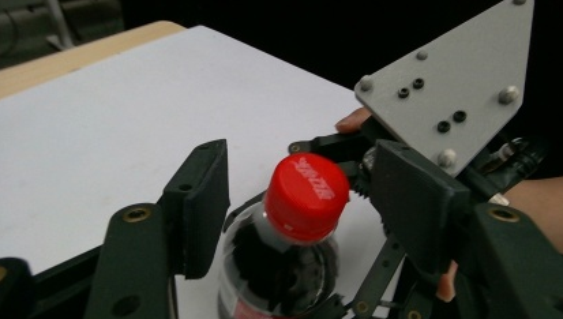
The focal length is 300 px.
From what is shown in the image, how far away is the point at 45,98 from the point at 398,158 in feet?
1.45

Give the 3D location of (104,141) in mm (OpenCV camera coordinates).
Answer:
(-205, -21, 341)

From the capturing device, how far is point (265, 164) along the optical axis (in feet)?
1.19

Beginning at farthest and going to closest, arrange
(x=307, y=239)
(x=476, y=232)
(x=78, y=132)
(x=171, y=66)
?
(x=171, y=66), (x=78, y=132), (x=307, y=239), (x=476, y=232)

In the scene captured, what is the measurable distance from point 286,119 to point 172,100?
163 mm

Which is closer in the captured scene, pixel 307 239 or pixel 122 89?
pixel 307 239

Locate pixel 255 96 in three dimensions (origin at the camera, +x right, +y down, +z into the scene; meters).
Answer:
(-0.040, -0.097, 0.453)

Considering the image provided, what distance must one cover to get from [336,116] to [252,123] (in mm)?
132

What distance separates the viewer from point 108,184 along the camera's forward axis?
0.993ft

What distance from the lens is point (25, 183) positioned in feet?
0.94

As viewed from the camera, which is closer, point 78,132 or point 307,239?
point 307,239

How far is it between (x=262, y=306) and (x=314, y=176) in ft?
0.21

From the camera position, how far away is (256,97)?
452 millimetres

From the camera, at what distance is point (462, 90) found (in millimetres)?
122

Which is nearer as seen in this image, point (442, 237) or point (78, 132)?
point (442, 237)

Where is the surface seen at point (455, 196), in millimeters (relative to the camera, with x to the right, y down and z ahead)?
(42, 9, 72)

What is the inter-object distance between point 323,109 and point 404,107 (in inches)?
13.45

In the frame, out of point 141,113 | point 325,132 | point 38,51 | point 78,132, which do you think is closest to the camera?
point 78,132

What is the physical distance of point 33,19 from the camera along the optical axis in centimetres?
164.2

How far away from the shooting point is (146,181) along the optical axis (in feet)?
1.03

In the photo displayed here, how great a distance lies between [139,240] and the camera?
0.06 m

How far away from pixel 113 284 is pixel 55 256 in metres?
0.26

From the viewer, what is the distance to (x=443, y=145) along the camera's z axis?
4.59 inches
